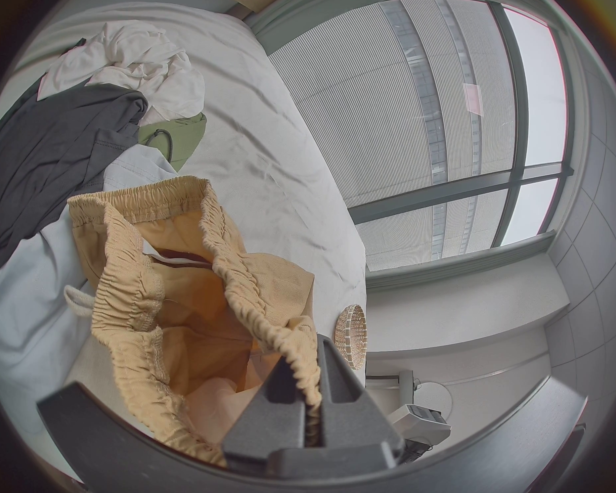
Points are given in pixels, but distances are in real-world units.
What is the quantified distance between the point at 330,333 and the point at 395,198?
1261mm

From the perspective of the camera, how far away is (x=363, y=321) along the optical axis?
775mm

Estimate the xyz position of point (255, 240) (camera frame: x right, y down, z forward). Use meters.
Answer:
(-0.116, -0.014, 0.368)

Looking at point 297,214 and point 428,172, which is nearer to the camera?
point 297,214

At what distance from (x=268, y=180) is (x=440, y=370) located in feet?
9.59

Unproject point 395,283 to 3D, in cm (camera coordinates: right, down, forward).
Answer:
(107.6, 44.6, 192.9)

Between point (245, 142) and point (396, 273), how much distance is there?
193.3 cm

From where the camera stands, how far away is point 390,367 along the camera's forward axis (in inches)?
76.57

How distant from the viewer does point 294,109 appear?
795 mm

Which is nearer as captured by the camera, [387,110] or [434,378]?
[387,110]

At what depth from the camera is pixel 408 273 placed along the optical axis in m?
1.77

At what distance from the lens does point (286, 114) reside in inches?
25.98

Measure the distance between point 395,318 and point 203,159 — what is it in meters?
2.23

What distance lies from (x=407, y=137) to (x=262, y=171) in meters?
1.15

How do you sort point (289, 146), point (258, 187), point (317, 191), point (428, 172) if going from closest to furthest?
point (258, 187), point (289, 146), point (317, 191), point (428, 172)

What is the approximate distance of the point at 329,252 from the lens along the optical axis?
74.1 cm

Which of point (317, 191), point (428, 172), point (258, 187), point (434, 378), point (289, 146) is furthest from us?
point (434, 378)

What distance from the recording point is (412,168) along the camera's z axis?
45.27 inches

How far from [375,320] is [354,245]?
48.16 inches

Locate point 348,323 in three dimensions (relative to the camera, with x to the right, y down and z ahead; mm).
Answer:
(148, 284, 587)

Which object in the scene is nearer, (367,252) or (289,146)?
(289,146)

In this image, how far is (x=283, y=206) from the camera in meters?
0.49

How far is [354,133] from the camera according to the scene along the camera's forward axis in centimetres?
104.7
